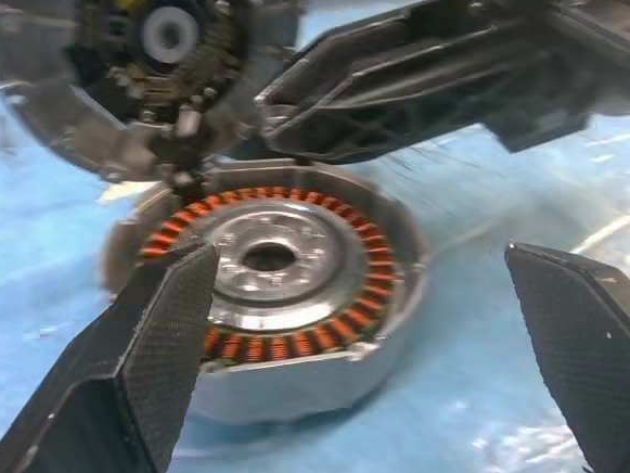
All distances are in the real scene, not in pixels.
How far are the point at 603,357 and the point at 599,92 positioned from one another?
7.2cm

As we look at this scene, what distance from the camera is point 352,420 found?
0.120 meters

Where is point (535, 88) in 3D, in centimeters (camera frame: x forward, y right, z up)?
(11.0, 5.7, 3.8)

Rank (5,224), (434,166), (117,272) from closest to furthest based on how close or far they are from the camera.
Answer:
(117,272)
(5,224)
(434,166)

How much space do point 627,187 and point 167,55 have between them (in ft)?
0.744

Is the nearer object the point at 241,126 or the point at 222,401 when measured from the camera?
the point at 222,401

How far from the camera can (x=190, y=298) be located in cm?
8.6

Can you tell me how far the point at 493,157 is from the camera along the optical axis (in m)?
0.241

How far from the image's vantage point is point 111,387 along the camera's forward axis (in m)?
0.057

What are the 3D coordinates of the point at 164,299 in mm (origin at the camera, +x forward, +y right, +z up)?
(72, -25, -11)

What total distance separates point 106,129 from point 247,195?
50 mm

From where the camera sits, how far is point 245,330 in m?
0.107

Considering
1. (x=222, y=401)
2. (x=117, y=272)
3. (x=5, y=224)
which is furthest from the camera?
(x=5, y=224)

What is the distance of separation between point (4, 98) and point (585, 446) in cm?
14.1

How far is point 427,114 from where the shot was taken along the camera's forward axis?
11.0 cm

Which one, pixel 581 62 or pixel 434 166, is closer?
pixel 581 62

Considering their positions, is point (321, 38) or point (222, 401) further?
point (321, 38)

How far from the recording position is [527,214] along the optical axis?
200 mm

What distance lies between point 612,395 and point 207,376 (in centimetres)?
7.5

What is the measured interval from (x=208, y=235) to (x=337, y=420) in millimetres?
66

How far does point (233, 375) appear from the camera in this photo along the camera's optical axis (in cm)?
9.1

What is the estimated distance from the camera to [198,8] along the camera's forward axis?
12.2 cm

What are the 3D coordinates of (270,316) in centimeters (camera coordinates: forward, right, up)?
(11.0, -1.1, -2.0)
